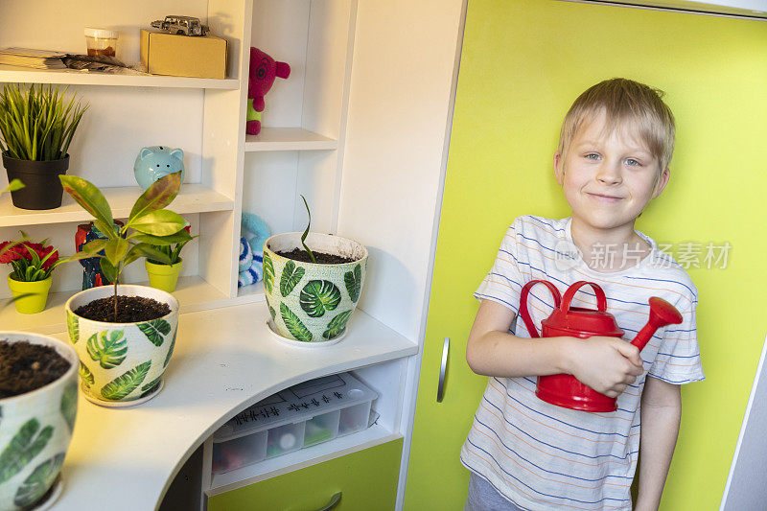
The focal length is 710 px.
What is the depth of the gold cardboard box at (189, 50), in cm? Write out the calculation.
Edge pixels: (140, 50), (228, 60)
Real span ≈ 18.3 cm
Apparent span = √((228 − 140)² + (60 − 50)²) = 89 px
Distance = focal length × real span / apparent span = 710 × 18.3 / 89 = 146.0 cm
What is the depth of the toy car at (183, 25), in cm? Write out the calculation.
Edge pixels: (150, 23), (209, 31)
Real span ≈ 12.4 cm
Apparent span = √((209 − 150)² + (31 − 23)²) = 60 px
Distance = focal length × real span / apparent span = 710 × 12.4 / 60 = 146.7 cm
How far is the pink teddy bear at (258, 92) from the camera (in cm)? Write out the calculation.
Edge pixels: (258, 48), (253, 136)
Real span ≈ 20.2 cm
Apparent span = √((258 − 253)² + (136 − 48)²) = 88 px
Distance = focal length × real span / apparent span = 710 × 20.2 / 88 = 163.0 cm
